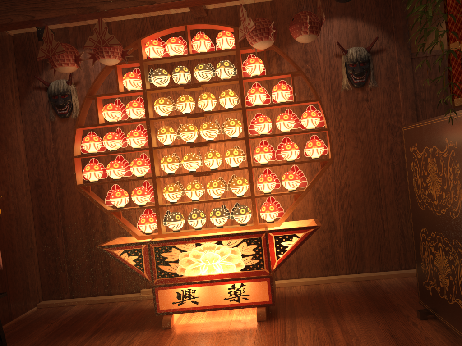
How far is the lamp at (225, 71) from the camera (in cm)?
300.2
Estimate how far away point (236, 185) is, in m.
2.946
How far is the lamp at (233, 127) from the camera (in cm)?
301.1
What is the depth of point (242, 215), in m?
2.952
